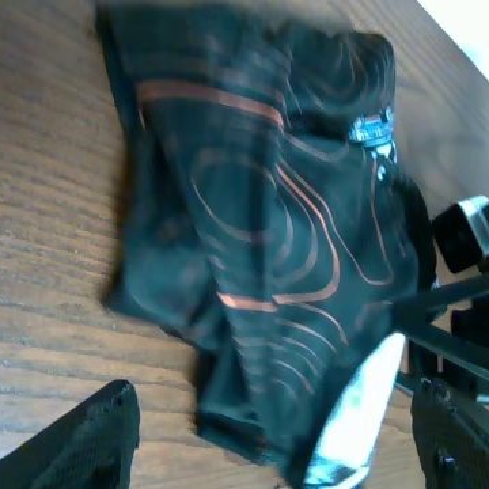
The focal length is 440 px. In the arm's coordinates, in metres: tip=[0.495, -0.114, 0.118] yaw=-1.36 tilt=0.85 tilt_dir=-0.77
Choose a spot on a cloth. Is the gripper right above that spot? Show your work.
Cloth: at (277, 226)
Where the gripper would land: (69, 316)
Offset right in the picture ≈ 0.093 m
Offset up in the picture ≈ 0.041 m
Picture right, in the arm's axes = (cos(yaw), sin(yaw)) = (cos(-1.36), sin(-1.36)) = (0.209, -0.978)
Picture up, in the arm's axes = (-sin(yaw), cos(yaw)) = (0.978, 0.209)
Move = offset right · picture right + offset up · picture up = 0.093 · (0.209, -0.978) + 0.041 · (0.978, 0.209) = (0.060, -0.082) m
Goal = tip + move = (0.495, -0.114) + (0.060, -0.082) = (0.555, -0.196) m
Distance to move = √(0.060² + (-0.082)²) = 0.102 m
Lined up (within 0.02 m)? 0.102 ≥ 0.02, so no
